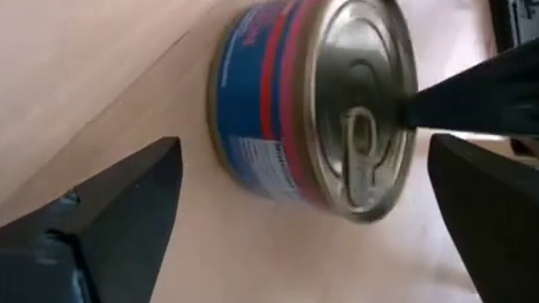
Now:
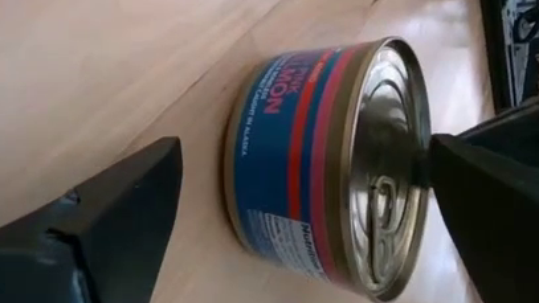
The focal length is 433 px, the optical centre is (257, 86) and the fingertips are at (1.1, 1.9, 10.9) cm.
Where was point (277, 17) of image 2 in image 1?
out of view
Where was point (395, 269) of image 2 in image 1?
[378, 197]
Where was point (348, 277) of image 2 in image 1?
[323, 198]
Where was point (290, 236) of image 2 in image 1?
[267, 158]
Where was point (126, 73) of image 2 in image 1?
[107, 35]
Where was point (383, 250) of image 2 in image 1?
[360, 177]
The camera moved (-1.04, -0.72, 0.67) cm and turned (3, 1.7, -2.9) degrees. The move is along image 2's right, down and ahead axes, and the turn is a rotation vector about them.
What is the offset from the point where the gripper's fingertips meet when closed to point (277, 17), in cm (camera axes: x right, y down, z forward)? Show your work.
Match in image 1: out of view, so can't triangulate
Depth by eye ≈ 16.9 cm
Right of the camera = (x − centre x) × depth / focal length = (277 − 257) × 16.9 / 433 = 0.8 cm
Down from the camera = (y − centre y) × depth / focal length = (17 − 86) × 16.9 / 433 = -2.7 cm
Offset = (right, down, depth) − fingertips = (0.8, -2.7, 16.9) − (1.1, 1.9, 10.9) = (-0.3, -4.6, 6.0) cm
Would closing now pinch that exact spot? no
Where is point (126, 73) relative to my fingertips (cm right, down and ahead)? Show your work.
Match in image 1: (107, 35)
Lens distortion: small
Corrected for the turn = (107, 35) rotated by (-3, -1.7, 2.9) degrees = (96, 50)
Parallax in x = 96 − 126 = -30 px
Pixels from centre = 96 − 257 = -161 px
Depth = (focal length × move right − pixels from centre × move ahead) / parallax = (433 × (-1.04) − (-161) × 0.67) / (-30) = (-450.32 − (-107.87)) / (-30) = -342.45 / (-30) = 11.4 cm
Right of the camera = (x − centre x) × depth / focal length = (126 − 257) × 11.4 / 433 = -3.4 cm
Down from the camera = (y − centre y) × depth / focal length = (73 − 86) × 11.4 / 433 = -0.3 cm
Offset = (right, down, depth) − fingertips = (-3.4, -0.3, 11.4) − (1.1, 1.9, 10.9) = (-4.5, -2.2, 0.5) cm
Would closing now pinch that exact spot? no
